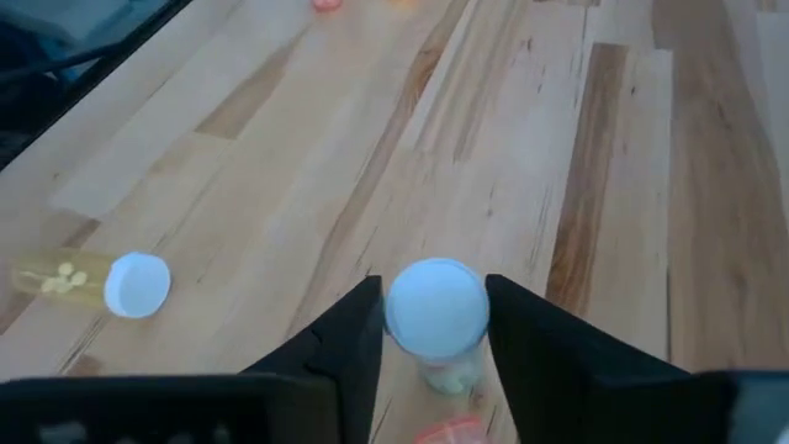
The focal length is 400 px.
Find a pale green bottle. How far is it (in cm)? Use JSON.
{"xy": [437, 317], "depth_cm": 10.0}
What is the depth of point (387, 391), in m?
0.147
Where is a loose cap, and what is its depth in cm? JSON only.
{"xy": [136, 284], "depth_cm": 16.4}
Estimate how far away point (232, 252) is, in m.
0.188
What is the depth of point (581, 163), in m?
0.195
